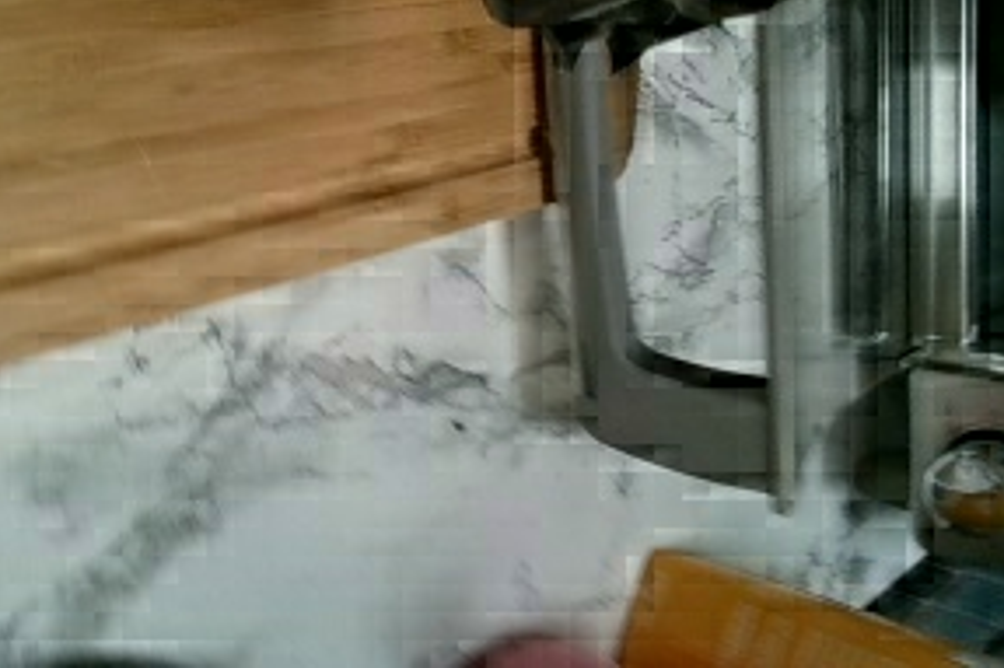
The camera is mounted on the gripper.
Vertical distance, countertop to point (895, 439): 1.0 inches.
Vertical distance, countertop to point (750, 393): 2.9 inches.
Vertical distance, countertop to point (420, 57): 0.7 inches.
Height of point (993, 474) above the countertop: 2.8 inches.
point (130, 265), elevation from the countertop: 0.7 inches.
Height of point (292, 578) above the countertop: 0.0 inches.
